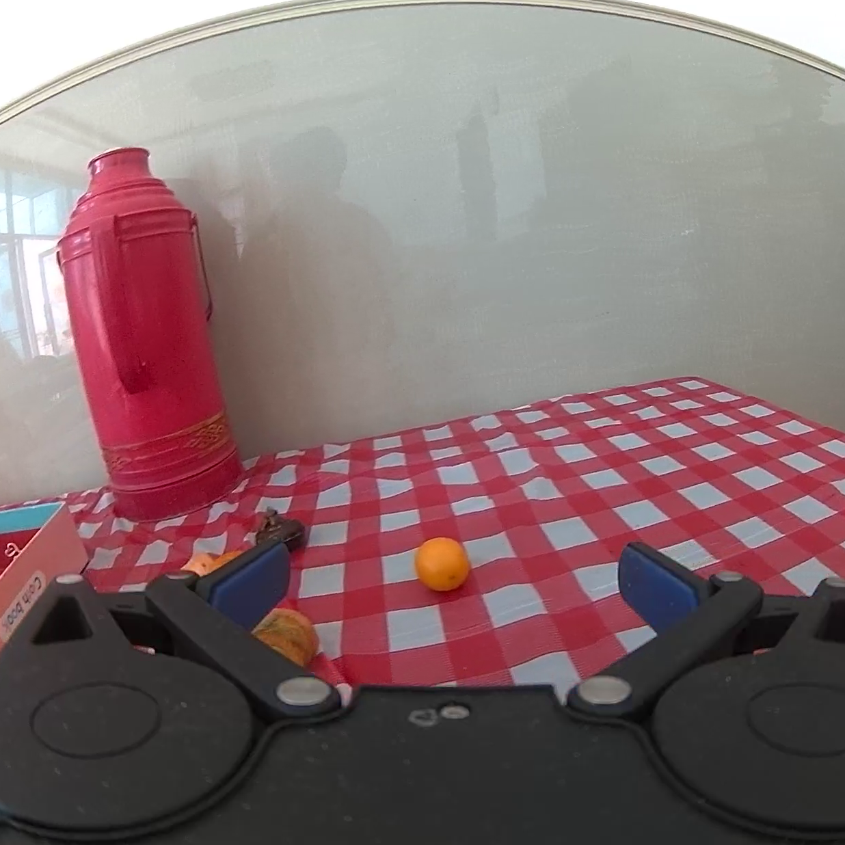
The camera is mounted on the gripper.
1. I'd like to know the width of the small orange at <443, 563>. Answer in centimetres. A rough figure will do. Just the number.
3
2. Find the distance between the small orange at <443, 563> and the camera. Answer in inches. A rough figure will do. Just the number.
11
